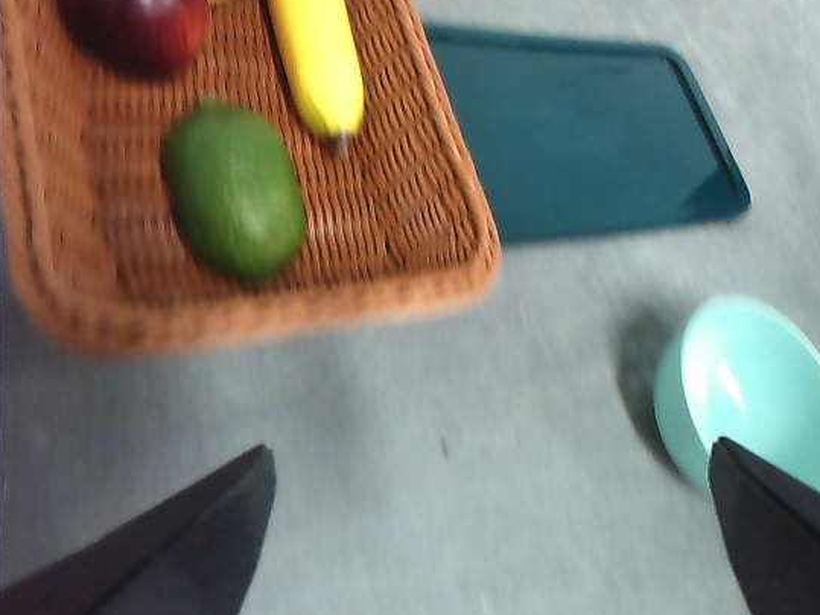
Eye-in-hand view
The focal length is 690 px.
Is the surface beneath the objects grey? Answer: Yes, the surface is grey.
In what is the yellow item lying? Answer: In the wicker basket.
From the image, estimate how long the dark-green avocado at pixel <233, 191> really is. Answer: 8.4 centimetres
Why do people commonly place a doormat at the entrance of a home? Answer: People place a doormat there so that dirt and moisture can be wiped from shoes before entering.
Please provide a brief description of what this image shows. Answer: The image shows a brown wicker basket holding red, green and yellow produce on a grey surface, with a dark teal tray and a light turquoise container nearby and two dark gripper fingers at the lower edges.
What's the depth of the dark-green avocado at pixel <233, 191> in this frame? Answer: 28.6 centimetres
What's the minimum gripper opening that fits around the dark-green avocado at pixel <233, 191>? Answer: 5.3 centimetres
